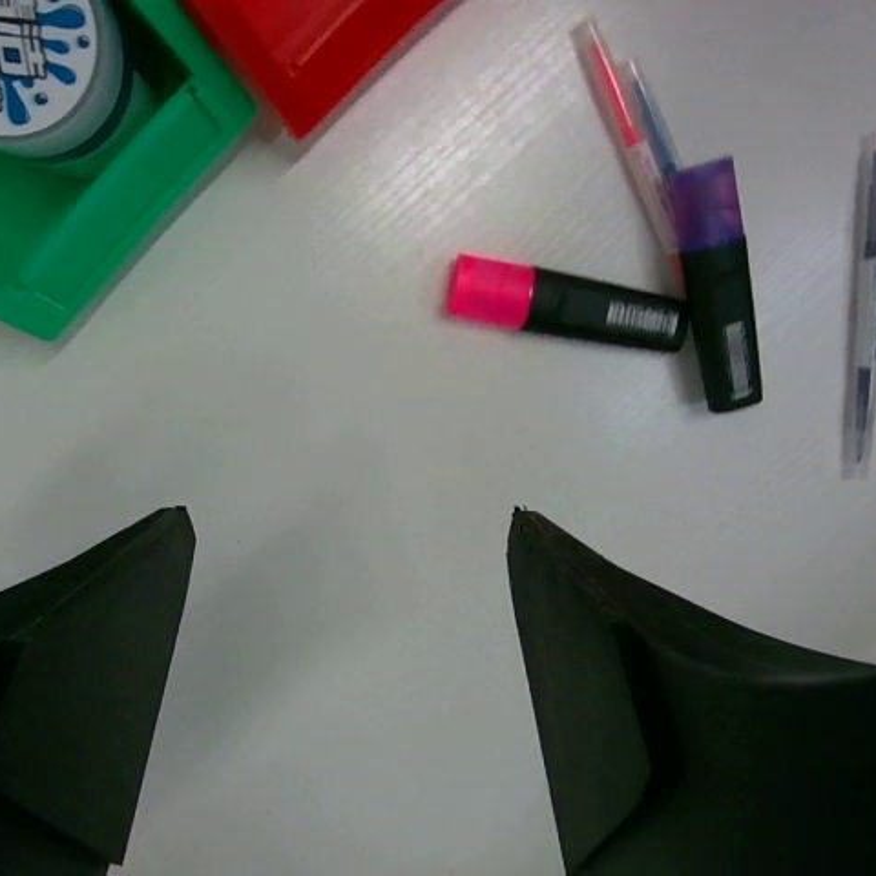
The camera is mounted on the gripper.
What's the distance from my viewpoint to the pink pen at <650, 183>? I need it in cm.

Looks like 30.0 cm.

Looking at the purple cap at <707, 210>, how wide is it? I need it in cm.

Somewhere near 2.4 cm.

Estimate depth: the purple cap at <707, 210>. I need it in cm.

28.6 cm.

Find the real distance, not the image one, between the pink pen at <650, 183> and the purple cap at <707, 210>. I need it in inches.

Approximately 1.1 in.

